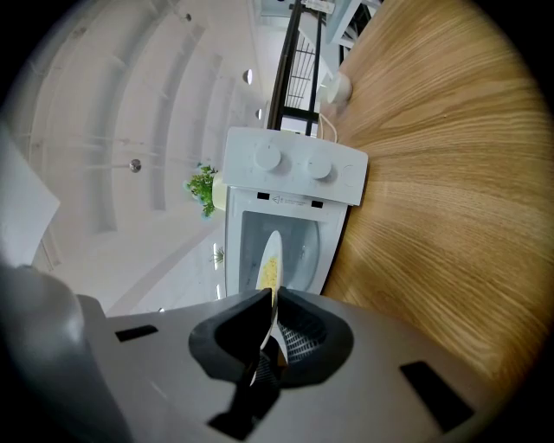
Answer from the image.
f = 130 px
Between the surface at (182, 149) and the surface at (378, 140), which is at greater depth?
The farther one is the surface at (182, 149).

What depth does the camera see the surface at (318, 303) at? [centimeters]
8.0 centimetres, roughly.

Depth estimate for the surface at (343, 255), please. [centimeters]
I'd say 26.6 centimetres.

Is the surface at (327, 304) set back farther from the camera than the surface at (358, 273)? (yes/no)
no

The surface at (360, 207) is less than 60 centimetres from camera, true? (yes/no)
yes

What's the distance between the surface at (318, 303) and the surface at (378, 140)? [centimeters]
About 26.8 centimetres apart.

